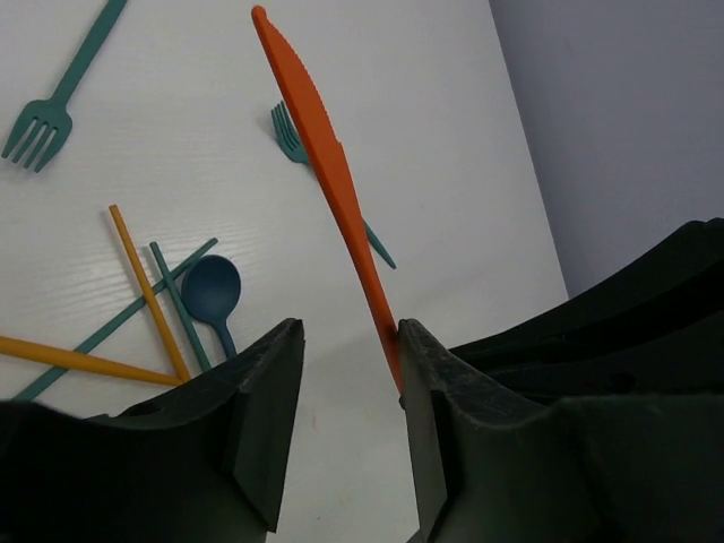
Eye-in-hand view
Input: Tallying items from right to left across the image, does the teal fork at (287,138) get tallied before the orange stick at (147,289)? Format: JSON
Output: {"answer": "yes"}
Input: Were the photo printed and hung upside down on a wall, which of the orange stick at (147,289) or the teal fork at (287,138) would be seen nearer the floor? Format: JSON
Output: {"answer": "the teal fork"}
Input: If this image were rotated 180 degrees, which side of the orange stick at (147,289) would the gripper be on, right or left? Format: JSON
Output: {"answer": "left"}
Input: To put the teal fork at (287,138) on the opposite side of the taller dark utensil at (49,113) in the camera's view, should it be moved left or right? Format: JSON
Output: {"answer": "left"}
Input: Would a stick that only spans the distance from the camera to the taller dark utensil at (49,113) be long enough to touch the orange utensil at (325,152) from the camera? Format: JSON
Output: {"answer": "yes"}
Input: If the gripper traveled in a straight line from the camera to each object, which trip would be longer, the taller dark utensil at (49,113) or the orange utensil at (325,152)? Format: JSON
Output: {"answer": "the taller dark utensil"}
